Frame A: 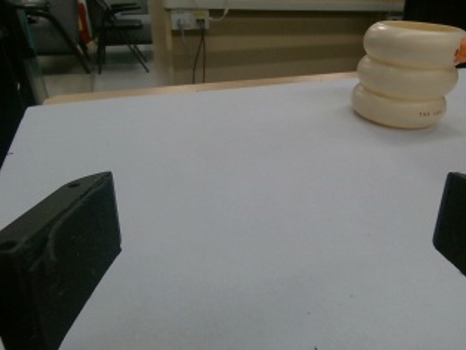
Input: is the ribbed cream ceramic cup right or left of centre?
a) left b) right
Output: b
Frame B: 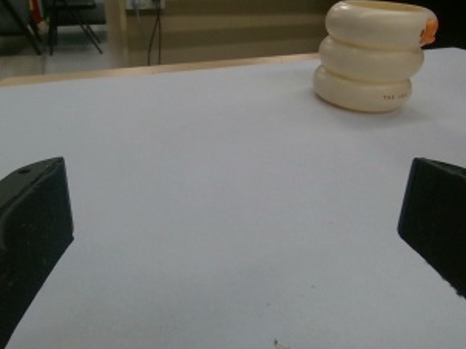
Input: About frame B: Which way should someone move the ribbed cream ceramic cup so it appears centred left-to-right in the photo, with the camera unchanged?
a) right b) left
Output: b
